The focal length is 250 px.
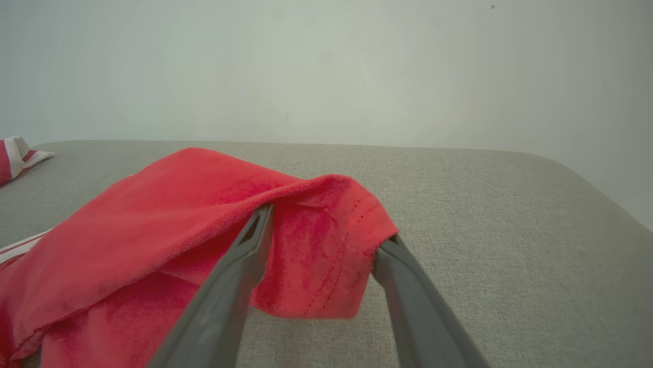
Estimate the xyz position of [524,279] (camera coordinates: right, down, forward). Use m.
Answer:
(0.161, 0.062, 0.199)

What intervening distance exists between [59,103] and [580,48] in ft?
3.88

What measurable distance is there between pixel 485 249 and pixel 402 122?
1.269ft

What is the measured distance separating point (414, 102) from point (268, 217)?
0.51 meters

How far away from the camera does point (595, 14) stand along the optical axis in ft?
1.29

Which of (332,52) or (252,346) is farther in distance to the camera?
(332,52)

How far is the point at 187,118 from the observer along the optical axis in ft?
1.99

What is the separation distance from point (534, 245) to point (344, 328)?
196 mm

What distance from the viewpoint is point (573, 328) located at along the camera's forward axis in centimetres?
16.7

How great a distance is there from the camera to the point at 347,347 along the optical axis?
0.16 m

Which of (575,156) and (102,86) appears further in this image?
(102,86)

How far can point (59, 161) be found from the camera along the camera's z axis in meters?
0.39

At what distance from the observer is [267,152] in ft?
1.29

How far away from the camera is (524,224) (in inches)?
9.88

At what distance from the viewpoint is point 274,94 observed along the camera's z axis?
1.794 ft

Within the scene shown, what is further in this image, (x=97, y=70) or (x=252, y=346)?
(x=97, y=70)

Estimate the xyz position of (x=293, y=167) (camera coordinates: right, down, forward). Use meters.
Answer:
(-0.046, -0.048, 0.344)

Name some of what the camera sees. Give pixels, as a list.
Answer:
- red hem [327,256]
